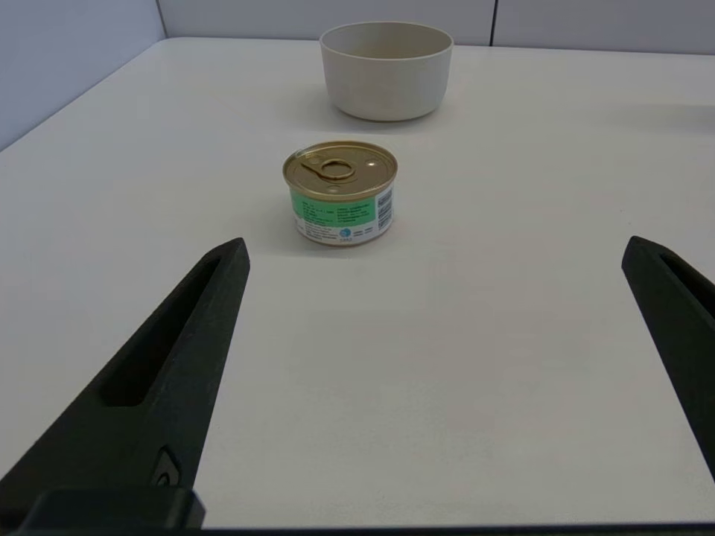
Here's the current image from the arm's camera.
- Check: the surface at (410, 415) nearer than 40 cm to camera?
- Yep.
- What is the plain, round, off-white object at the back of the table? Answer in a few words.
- An off-white bowl
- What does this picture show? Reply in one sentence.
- A small sealed can with a gold lid and a plain off-white bowl stand on a white table, with black gripper fingers at the left and right edges.
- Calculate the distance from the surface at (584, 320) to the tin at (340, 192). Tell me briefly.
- The distance from the surface at (584, 320) to the tin at (340, 192) is 14.9 cm.
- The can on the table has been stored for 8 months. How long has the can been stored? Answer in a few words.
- 8 months
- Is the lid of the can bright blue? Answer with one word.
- Gold
